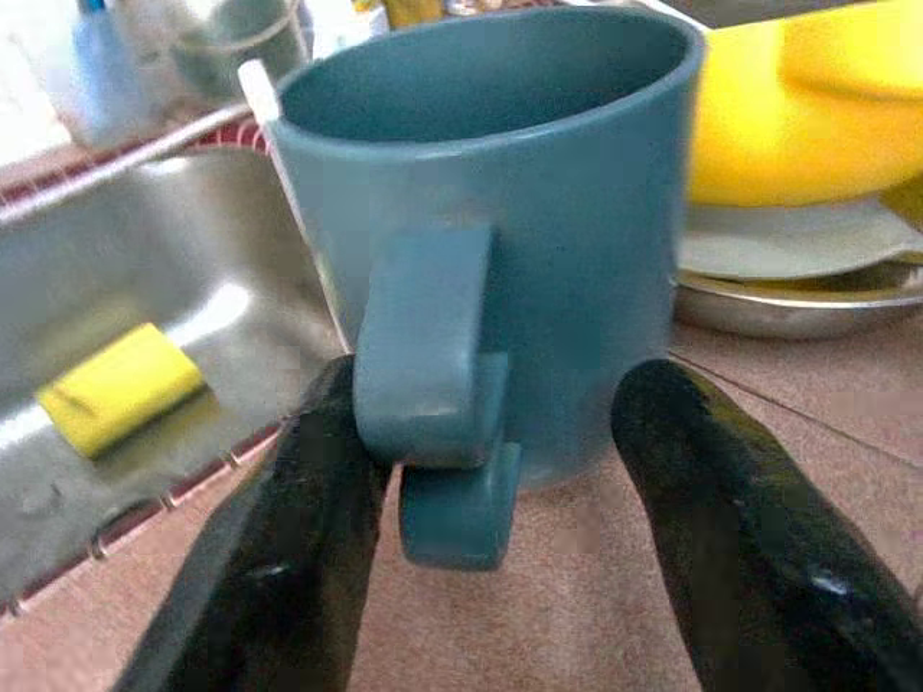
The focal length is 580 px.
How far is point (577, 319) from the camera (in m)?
0.099
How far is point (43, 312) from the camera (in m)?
0.407
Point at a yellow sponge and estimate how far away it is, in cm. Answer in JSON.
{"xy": [139, 375], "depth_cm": 42.9}
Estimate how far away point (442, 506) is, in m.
0.086
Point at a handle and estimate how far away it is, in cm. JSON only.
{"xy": [430, 392], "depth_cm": 7.0}
